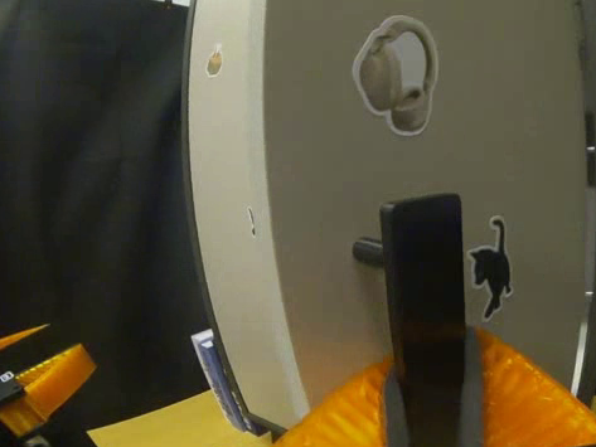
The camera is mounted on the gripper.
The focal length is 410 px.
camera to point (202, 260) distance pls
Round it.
24 inches
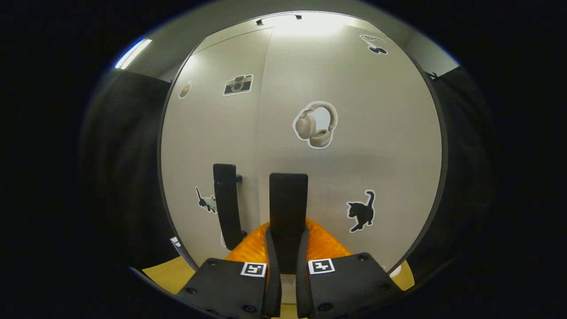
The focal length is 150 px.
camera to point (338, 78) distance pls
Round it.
6 inches
